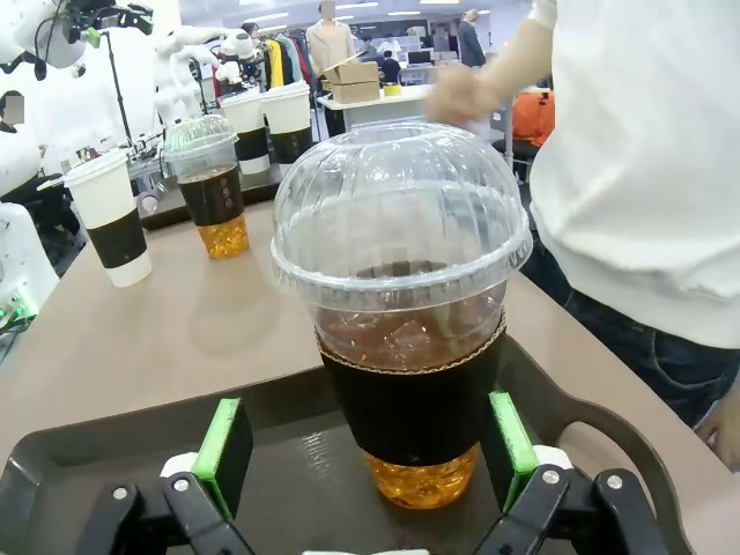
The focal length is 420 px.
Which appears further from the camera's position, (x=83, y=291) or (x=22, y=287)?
(x=22, y=287)

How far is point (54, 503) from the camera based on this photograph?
20.5 centimetres

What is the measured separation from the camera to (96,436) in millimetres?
239

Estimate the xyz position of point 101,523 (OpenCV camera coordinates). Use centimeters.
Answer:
(-6.1, 5.3, 6.9)

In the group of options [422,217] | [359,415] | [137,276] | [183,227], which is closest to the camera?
[422,217]

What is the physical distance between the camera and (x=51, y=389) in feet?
1.045

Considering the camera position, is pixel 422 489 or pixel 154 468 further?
pixel 154 468

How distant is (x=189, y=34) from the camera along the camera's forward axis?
219.1cm

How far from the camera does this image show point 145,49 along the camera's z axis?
2.212 metres

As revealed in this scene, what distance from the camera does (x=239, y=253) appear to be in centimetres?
51.3

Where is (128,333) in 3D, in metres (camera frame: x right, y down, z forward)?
(-0.254, 0.047, 0.387)

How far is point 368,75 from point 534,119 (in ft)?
4.686

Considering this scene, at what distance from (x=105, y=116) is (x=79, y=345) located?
8.155 ft

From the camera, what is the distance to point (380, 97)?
179.4cm

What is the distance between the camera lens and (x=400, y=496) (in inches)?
7.68

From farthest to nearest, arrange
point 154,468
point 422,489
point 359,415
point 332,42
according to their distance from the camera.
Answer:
point 332,42 → point 154,468 → point 422,489 → point 359,415

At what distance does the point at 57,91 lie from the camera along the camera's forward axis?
1.859 meters

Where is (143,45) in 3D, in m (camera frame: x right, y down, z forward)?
(-1.542, -1.650, 2.198)

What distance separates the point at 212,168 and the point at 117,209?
0.132 m

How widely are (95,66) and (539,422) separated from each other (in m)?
2.969

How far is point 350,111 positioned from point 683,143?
1713 mm

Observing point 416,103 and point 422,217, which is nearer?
point 422,217

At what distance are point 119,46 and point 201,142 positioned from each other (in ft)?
8.501
